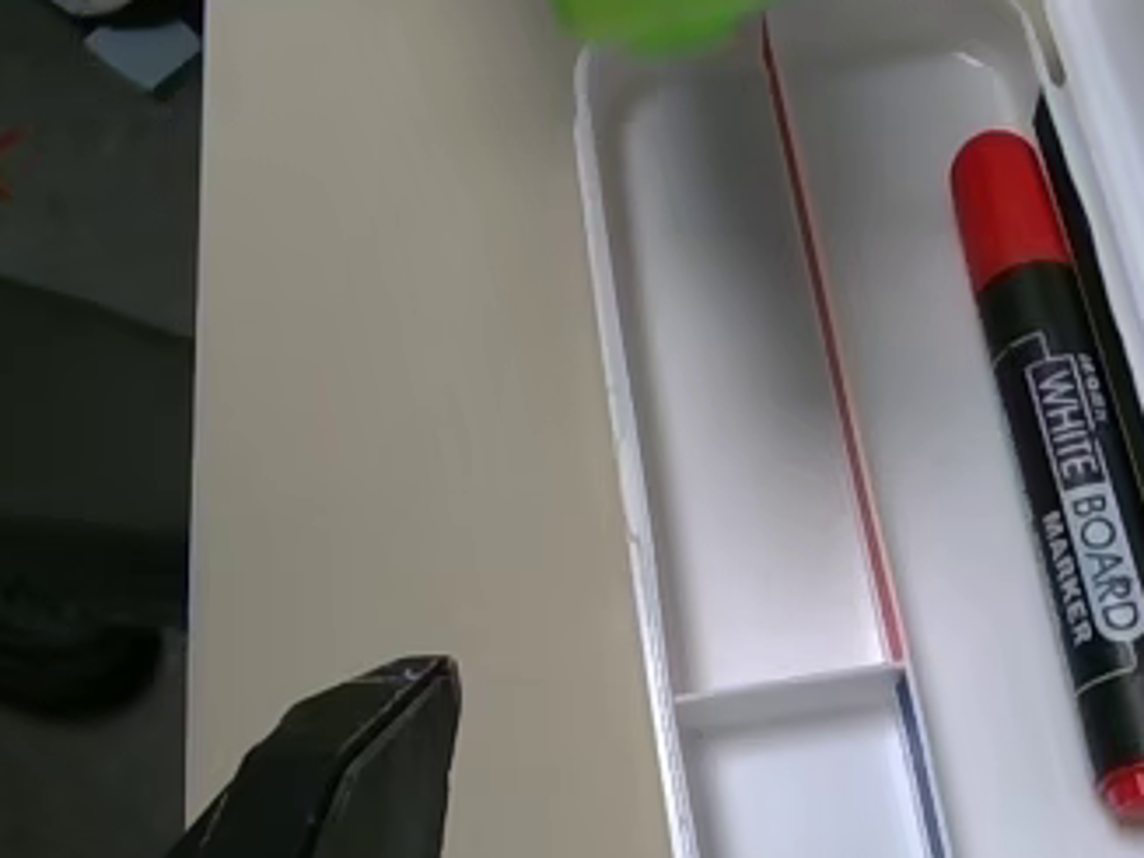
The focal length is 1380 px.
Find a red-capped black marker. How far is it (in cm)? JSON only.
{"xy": [1124, 660], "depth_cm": 20.6}
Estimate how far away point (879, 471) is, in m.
0.228
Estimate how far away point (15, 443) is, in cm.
39.2
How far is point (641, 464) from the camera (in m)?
0.227
